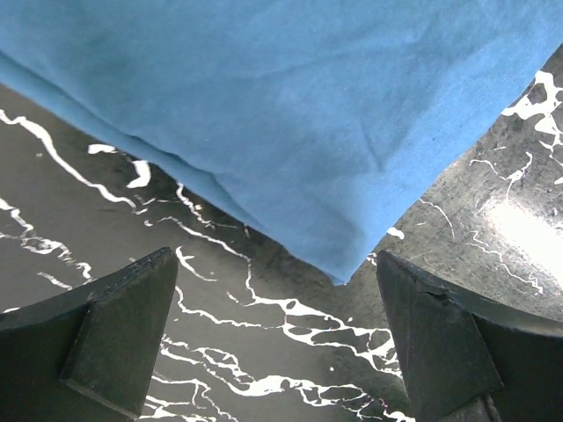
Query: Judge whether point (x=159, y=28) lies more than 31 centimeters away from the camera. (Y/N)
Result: N.
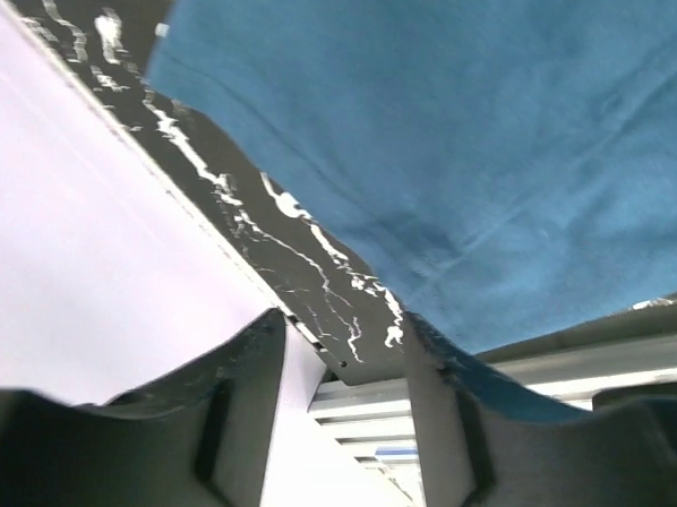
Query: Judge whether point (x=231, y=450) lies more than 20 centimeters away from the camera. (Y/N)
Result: N.
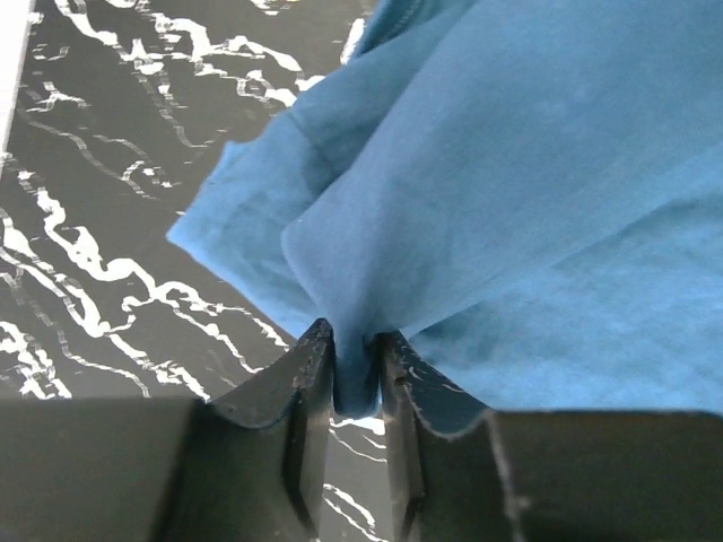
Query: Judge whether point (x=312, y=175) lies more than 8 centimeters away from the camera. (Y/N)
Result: Y.
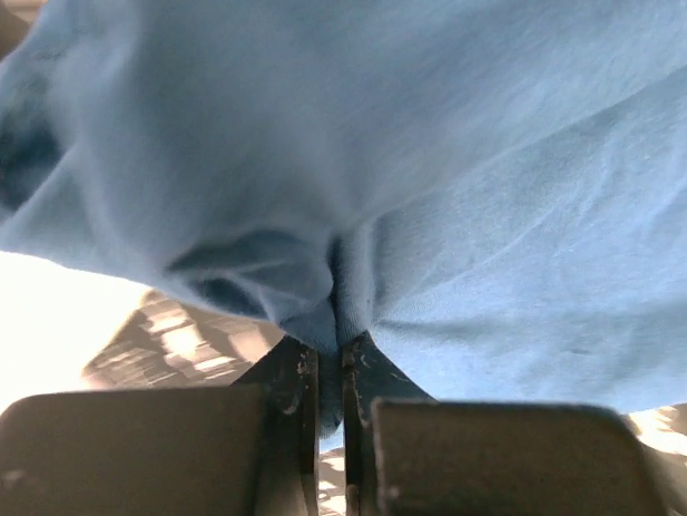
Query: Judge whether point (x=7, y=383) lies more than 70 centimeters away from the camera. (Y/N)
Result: N.
